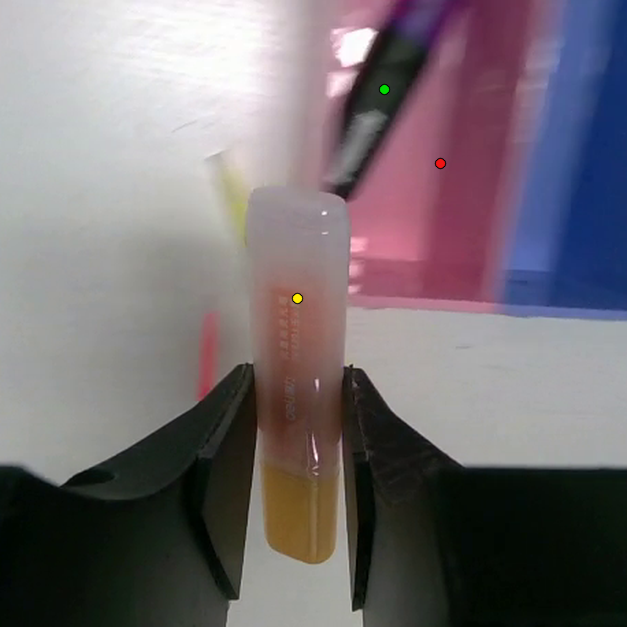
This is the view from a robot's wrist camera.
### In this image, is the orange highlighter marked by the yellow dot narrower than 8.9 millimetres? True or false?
False

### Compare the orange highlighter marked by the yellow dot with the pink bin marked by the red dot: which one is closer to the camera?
The orange highlighter

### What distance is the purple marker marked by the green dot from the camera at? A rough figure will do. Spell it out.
Two hundred thirty-one millimetres

